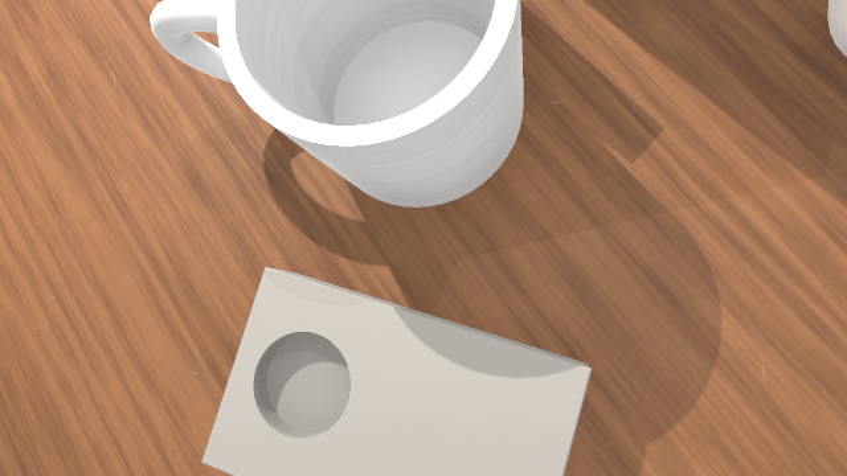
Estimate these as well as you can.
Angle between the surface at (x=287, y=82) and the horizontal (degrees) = 90 degrees
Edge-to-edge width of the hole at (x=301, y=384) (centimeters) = 3.3 centimetres
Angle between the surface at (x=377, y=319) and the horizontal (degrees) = 0 degrees
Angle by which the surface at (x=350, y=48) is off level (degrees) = 89 degrees
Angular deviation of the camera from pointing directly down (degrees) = 14 degrees
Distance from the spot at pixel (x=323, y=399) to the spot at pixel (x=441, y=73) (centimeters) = 12.1 centimetres
